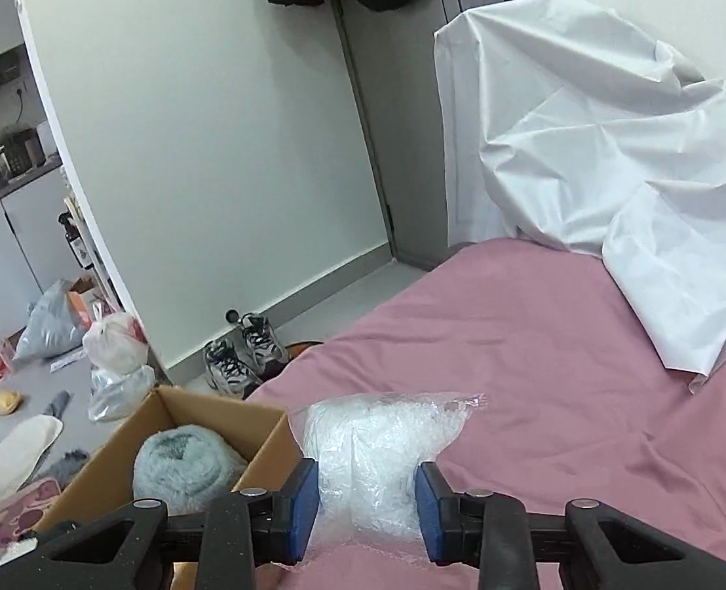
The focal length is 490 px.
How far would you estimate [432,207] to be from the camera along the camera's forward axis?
1557mm

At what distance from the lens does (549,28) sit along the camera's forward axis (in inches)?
26.85

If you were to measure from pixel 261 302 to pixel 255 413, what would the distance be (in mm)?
1230

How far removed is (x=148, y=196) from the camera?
4.090ft

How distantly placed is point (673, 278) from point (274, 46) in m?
1.296

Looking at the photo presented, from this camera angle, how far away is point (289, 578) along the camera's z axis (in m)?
0.307

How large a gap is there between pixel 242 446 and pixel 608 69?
2.439 ft

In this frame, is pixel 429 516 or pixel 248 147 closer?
pixel 429 516

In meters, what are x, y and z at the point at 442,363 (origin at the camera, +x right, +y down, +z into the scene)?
(0.079, 0.067, 0.478)

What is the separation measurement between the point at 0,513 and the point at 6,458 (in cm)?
43.9

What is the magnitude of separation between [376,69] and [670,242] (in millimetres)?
1166

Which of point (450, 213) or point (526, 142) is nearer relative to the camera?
point (526, 142)

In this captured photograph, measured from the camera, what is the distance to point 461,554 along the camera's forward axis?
8.9 cm

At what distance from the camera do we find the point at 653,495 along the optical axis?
11.02 inches

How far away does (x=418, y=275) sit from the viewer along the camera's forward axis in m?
1.694

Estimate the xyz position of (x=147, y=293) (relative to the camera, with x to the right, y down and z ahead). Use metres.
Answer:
(-0.617, -0.017, 1.309)

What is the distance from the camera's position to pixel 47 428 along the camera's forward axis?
4.352 feet

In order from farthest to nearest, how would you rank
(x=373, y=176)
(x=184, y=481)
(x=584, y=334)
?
1. (x=373, y=176)
2. (x=584, y=334)
3. (x=184, y=481)

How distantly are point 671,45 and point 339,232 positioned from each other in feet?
3.934

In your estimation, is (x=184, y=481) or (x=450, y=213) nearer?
(x=184, y=481)

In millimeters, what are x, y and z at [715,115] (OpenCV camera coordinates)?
(501, -278, 538)

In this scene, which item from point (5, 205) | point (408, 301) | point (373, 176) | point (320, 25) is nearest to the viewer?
point (408, 301)

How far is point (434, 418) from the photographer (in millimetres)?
145
